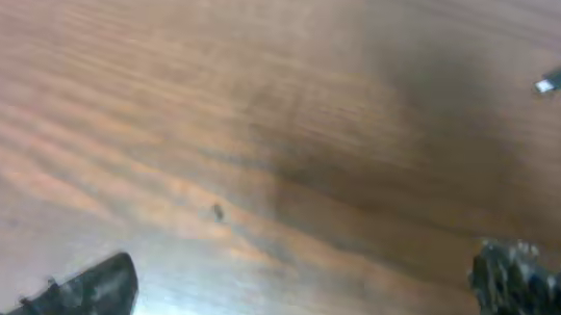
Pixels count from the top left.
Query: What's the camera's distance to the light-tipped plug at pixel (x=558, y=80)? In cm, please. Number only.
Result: 21.2
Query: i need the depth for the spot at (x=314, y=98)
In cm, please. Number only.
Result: 20.9
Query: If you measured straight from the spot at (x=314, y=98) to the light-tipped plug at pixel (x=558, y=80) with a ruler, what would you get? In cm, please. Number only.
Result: 16.2
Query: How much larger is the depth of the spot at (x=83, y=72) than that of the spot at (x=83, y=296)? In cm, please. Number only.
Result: 13.7
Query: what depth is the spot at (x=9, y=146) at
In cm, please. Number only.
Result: 20.1
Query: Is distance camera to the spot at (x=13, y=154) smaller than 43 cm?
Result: yes
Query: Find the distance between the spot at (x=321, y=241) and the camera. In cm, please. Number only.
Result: 19.0
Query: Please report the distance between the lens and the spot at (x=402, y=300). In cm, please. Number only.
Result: 18.3
